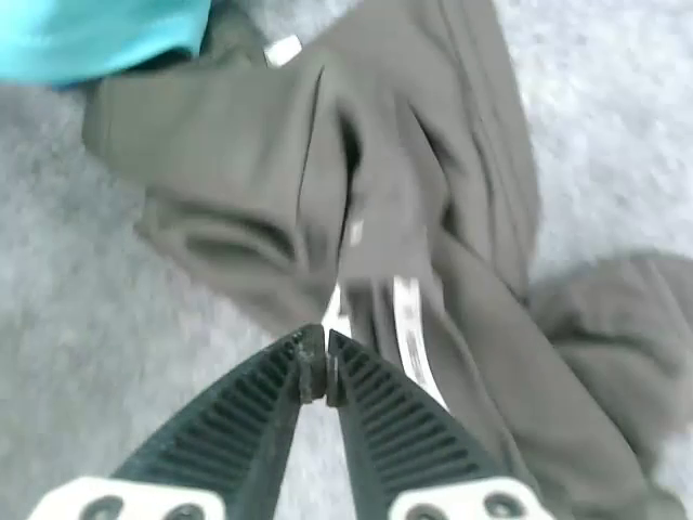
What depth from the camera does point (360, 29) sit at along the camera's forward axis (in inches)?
7.36

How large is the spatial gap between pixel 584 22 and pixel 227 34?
0.140 metres

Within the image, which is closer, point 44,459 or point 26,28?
point 26,28

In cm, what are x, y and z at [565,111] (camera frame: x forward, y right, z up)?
(20.3, 8.6, 6.2)

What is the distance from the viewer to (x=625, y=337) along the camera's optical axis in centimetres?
22.0

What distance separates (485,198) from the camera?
20.1 cm

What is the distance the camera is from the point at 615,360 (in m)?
0.216

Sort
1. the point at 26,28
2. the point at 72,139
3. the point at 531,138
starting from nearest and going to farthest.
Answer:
the point at 26,28
the point at 72,139
the point at 531,138

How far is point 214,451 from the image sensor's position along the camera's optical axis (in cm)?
8.5

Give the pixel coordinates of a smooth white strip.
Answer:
(410,339)

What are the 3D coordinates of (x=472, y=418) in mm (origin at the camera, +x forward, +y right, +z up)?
(193, 46, -63)

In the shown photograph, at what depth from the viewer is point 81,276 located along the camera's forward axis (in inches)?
7.59

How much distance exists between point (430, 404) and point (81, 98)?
16.7cm

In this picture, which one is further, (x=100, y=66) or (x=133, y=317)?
(x=133, y=317)

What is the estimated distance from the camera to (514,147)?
8.00 inches

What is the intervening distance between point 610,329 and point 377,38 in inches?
6.28

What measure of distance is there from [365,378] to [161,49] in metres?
0.131

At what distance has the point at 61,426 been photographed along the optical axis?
204 mm
